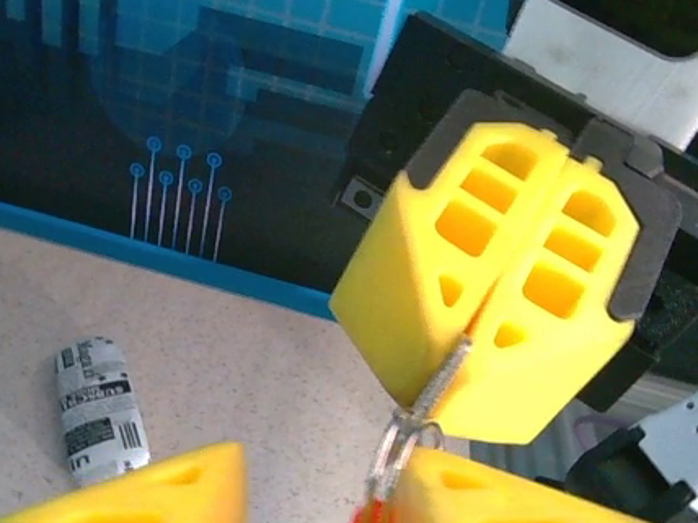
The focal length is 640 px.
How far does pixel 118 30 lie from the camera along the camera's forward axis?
65.6 cm

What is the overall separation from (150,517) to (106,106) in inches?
28.09

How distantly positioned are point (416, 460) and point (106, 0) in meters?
0.685

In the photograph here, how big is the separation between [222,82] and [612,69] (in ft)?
1.877

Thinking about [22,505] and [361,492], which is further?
[361,492]

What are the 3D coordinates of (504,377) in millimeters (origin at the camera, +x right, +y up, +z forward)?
(25, -19, 104)

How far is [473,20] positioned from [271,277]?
37.9 cm

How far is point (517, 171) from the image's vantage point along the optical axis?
134 millimetres

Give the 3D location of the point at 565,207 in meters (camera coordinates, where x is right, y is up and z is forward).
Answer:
(0.044, 0.011, 0.131)

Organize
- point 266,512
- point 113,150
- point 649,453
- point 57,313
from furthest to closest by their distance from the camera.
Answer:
point 113,150, point 57,313, point 266,512, point 649,453

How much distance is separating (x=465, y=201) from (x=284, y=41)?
0.570 meters

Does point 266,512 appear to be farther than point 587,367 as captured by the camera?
Yes

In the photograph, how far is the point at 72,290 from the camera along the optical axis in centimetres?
66.9

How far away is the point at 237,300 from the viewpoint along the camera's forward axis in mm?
723

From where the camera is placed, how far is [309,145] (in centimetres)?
69.7

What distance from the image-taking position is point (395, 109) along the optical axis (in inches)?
6.68

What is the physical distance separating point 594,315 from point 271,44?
0.593 meters

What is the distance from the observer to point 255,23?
636 millimetres

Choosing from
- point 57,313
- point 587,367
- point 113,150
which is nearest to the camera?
point 587,367

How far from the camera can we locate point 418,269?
0.356 feet

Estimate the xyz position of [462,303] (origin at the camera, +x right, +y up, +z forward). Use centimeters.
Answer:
(1.9, -0.7, 10.7)

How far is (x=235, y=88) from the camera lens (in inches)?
26.55

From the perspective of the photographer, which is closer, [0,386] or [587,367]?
[587,367]
